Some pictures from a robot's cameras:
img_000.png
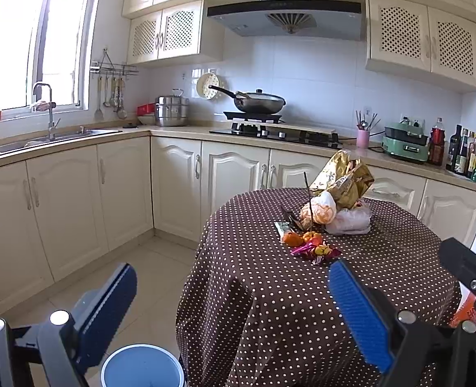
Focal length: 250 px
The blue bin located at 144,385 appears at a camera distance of 0.665 m.
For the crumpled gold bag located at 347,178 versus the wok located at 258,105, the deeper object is the wok.
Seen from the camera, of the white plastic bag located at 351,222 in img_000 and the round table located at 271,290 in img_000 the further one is the white plastic bag.
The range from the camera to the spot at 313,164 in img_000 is 1.204 m.
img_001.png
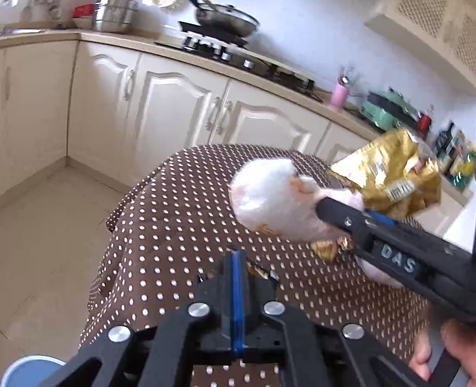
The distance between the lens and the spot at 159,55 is 0.883 m.
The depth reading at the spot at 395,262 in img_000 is 0.402 m.
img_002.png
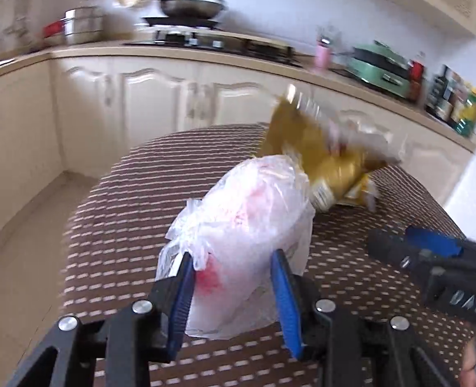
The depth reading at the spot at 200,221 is 0.130 m.
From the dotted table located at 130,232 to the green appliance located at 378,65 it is 1.044 m.
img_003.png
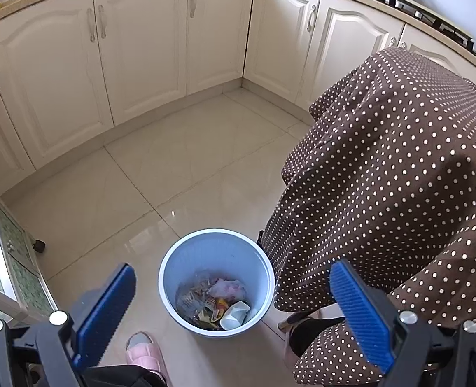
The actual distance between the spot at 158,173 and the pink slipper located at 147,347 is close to 0.693 m.
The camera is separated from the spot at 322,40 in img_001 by 1.184 m.
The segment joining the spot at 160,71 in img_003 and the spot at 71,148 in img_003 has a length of 0.547 m.
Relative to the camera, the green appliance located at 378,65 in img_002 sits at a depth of 0.811 m.
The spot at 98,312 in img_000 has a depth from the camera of 0.078 m.
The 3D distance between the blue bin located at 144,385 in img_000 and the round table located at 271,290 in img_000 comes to 0.738 m.
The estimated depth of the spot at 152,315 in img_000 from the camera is 1.092 m.
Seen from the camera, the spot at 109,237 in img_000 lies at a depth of 1.411 m.
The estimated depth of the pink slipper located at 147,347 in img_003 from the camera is 0.577 m.
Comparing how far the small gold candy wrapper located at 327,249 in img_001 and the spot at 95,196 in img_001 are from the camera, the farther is the spot at 95,196 in img_001.
